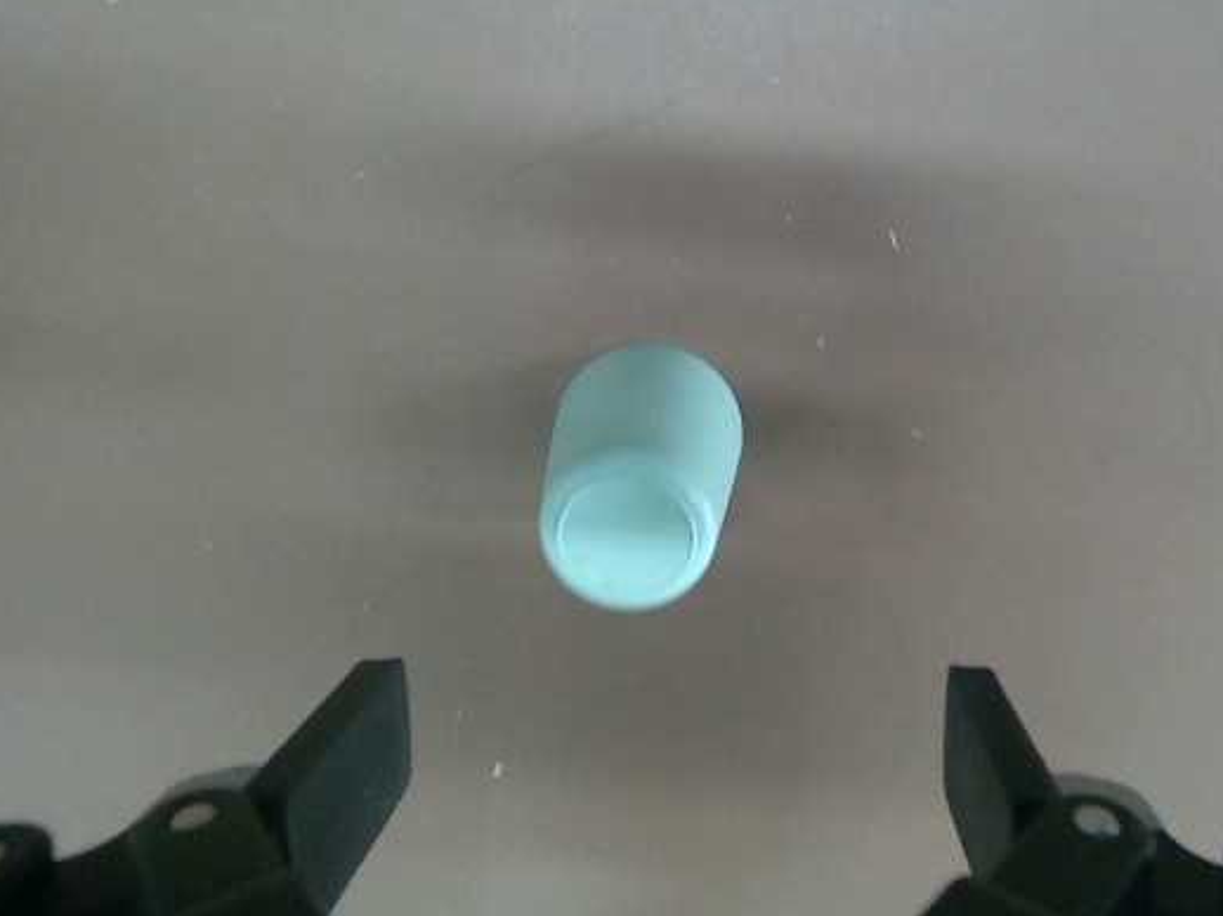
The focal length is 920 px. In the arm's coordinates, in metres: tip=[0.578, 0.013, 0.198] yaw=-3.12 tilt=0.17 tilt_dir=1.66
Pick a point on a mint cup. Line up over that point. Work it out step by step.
Mint cup: at (643, 456)
Where the gripper would land: (708, 368)
Error right in the image ~ -0.019 m
Error up in the image ~ -0.007 m
Image right, in the arm's axes = (cos(yaw), sin(yaw)) = (cos(-3.12), sin(-3.12)) = (-1.000, -0.022)
Image up, in the arm's axes = (-sin(yaw), cos(yaw)) = (0.022, -1.000)
Move = error right * image right + error up * image up = -0.019 * (-1.000, -0.022) + (-0.007) * (0.022, -1.000) = (0.019, 0.007) m
New position = tip + move = (0.578, 0.013) + (0.019, 0.007) = (0.597, 0.020) m
Distance to move = sqrt(0.019**2 + 0.007**2) = 0.02025 m
Already lined up (within 0.02 m)? 0.02025 >= 0.02, so no
